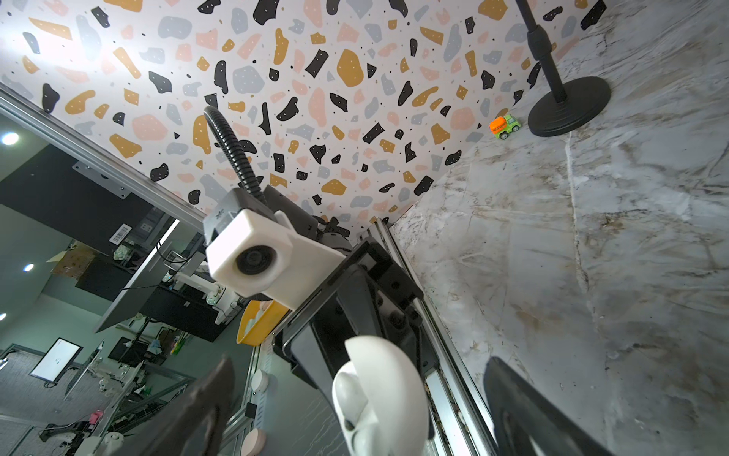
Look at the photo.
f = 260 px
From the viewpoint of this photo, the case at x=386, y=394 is 0.088m away.
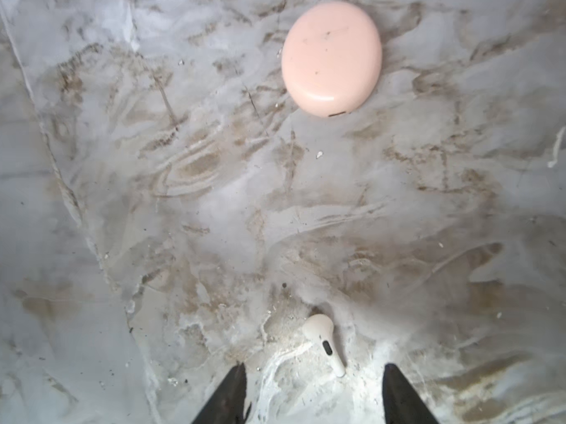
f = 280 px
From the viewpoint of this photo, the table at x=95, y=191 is 0.203m away.
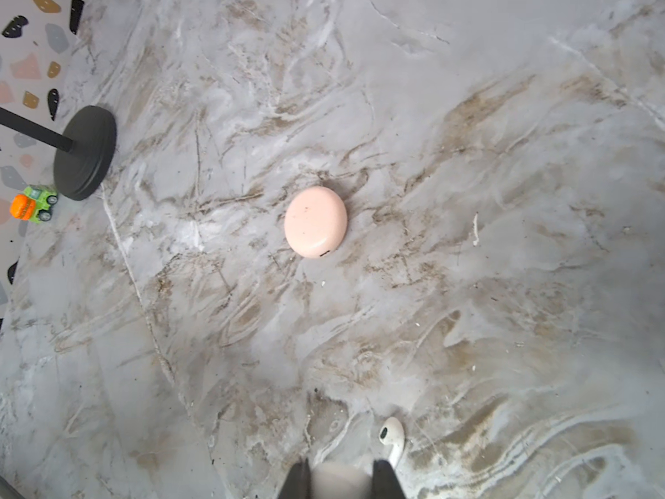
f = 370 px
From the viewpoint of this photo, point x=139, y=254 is 0.395m away.
